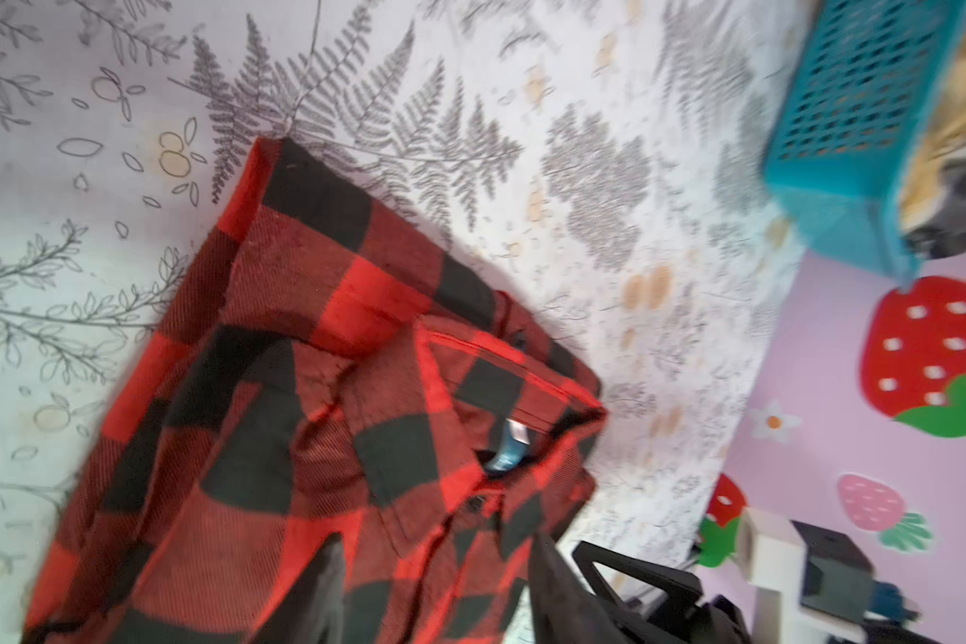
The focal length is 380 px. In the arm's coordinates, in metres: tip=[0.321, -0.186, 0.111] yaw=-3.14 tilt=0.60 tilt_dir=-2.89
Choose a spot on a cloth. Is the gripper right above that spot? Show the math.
Cloth: pixel (330, 382)
Spot straight below the gripper: (334, 415)
Gap right in the picture ≈ 0.000 m
Gap up in the picture ≈ 0.013 m
Picture right, in the arm's axes = (cos(yaw), sin(yaw)) = (cos(-3.14), sin(-3.14)) = (-1.000, -0.002)
Picture up, in the arm's axes = (-sin(yaw), cos(yaw)) = (0.002, -1.000)
Move = gap right × picture right + gap up × picture up = 0.000 × (-1.000, -0.002) + 0.013 × (0.002, -1.000) = (0.000, -0.013) m
New position = tip + move = (0.321, -0.186) + (0.000, -0.013) = (0.321, -0.199) m
Length of the move = √(0.000² + (-0.013)²) = 0.013 m
Lined up (within 0.02 m)? 0.013 < 0.02, so yes
